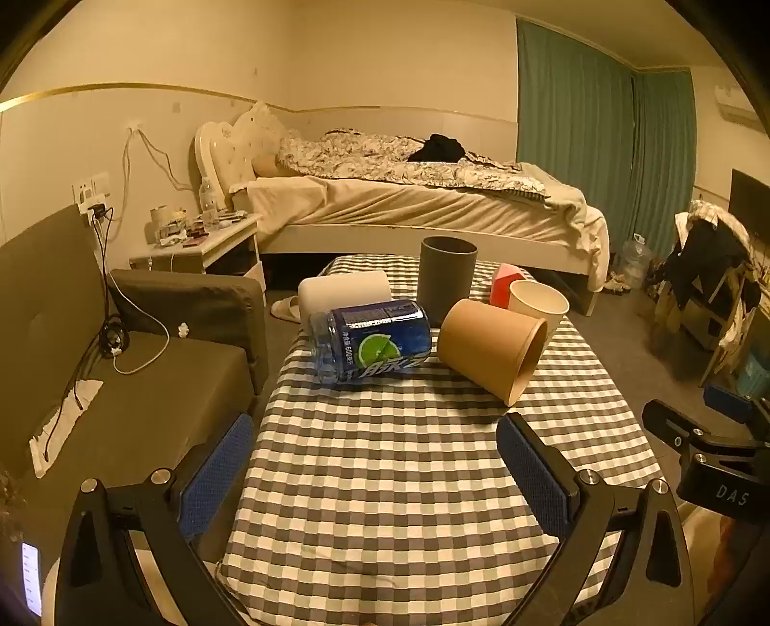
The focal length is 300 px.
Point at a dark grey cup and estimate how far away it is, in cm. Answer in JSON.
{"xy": [447, 259], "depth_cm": 32.5}
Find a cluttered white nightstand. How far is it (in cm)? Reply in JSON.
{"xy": [225, 248], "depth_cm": 97.4}
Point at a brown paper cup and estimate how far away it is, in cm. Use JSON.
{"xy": [495, 346], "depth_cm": 23.8}
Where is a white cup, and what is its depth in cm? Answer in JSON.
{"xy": [528, 292], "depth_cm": 30.7}
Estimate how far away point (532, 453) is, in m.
0.077
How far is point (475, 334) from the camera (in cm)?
25.4
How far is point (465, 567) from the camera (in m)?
0.141
